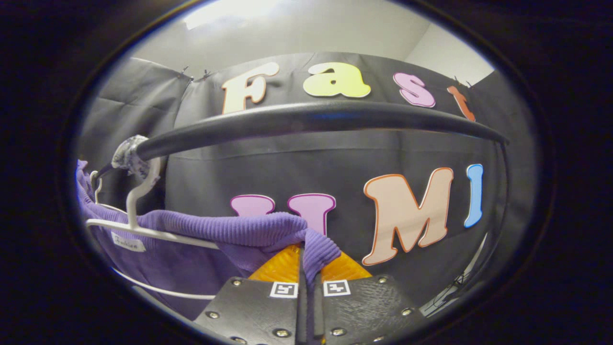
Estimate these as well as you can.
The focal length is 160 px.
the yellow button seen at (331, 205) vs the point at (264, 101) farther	No yellow button in this image
sensor-to-point at (281, 100) distance (centimeters)	44
the point at (321, 75) distance to camera (centimeters)	45
depth at the purple garment seen at (230, 230) (centimeters)	11
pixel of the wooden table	Not in view
